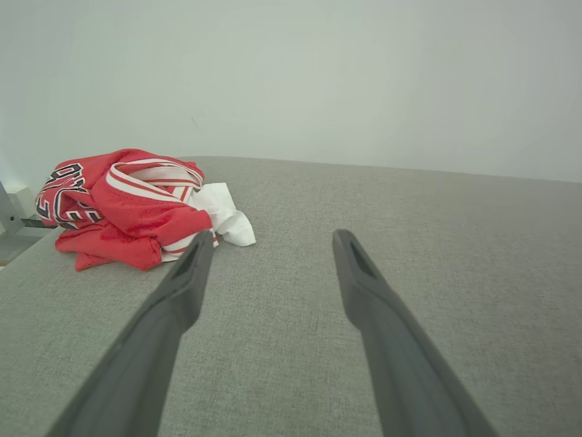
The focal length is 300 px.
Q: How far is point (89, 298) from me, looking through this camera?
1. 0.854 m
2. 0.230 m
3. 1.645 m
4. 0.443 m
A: 2
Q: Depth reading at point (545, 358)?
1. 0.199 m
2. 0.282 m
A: 1
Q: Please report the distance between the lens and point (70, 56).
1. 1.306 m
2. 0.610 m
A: 2
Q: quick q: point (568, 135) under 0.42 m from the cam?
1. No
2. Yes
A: 1
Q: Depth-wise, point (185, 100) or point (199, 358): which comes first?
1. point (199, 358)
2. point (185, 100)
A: 1
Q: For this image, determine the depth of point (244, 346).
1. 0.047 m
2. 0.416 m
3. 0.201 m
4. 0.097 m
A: 3
